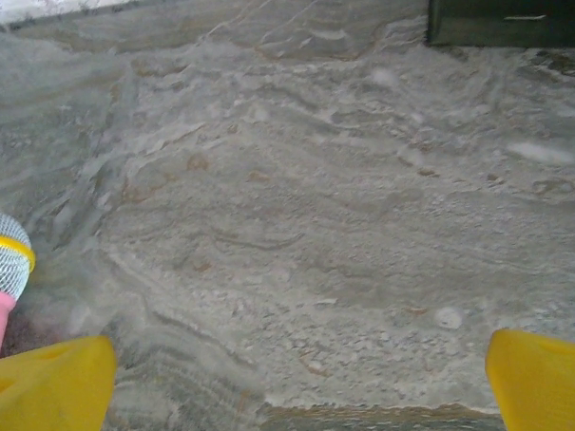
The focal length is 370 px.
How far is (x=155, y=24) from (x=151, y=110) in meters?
0.128

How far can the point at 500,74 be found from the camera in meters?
0.243

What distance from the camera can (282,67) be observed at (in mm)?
280

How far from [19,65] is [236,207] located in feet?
0.922

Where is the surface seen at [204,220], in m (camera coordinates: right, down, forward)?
(-0.046, 0.003, 0.210)

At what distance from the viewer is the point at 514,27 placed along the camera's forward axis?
9.86 inches

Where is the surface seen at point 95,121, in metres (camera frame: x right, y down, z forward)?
(-0.142, -0.069, 0.275)

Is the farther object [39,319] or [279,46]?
[279,46]

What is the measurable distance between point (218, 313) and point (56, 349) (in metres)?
0.098

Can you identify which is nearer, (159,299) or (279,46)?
(159,299)

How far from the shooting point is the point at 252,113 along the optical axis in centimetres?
25.5

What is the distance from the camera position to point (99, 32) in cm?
35.2

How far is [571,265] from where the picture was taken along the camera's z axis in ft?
0.547

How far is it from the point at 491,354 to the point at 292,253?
0.366 ft

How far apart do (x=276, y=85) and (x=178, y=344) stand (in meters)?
0.186

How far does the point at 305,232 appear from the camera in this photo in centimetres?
19.7

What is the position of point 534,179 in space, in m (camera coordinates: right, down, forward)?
(0.131, -0.019, 0.195)

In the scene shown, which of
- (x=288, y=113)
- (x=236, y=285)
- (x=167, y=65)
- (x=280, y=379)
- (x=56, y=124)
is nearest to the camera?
(x=280, y=379)

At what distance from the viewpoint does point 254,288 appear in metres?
0.183

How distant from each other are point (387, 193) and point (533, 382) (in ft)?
0.445

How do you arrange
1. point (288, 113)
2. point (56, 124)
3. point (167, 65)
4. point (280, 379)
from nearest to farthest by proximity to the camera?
point (280, 379) < point (288, 113) < point (56, 124) < point (167, 65)

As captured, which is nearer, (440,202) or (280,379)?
(280,379)

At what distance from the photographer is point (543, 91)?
0.230m
